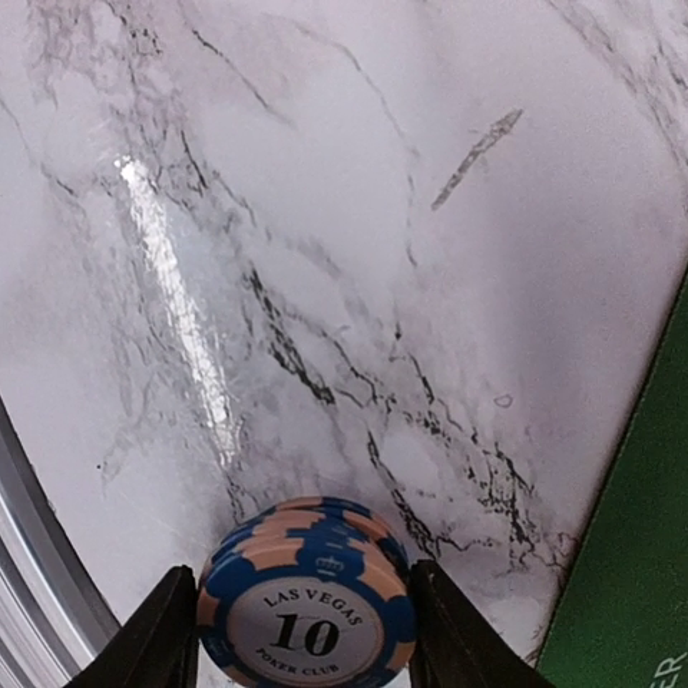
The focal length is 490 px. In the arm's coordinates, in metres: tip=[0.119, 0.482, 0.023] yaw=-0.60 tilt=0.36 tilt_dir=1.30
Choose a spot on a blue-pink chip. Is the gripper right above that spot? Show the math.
Blue-pink chip: pixel (306, 609)
Where the gripper would land: (303, 590)
Gap right in the picture: about 0.002 m
Gap up in the picture: about 0.006 m, ignoring height (the point only appears below the landing spot because of the viewpoint)
Picture right, in the arm's axes = (cos(yaw), sin(yaw)) = (cos(-0.60), sin(-0.60)) = (0.825, -0.565)
Picture up, in the arm's axes = (-sin(yaw), cos(yaw)) = (0.565, 0.825)
Move = gap right * picture right + gap up * picture up = 0.002 * (0.825, -0.565) + 0.006 * (0.565, 0.825) = (0.005, 0.004) m
Target = tip + move = (0.119, 0.482) + (0.005, 0.004) = (0.124, 0.486) m
Distance to move = sqrt(0.005^2 + 0.004^2) = 0.006 m
Lined up (within 0.02 m)? 0.006 < 0.02, so yes
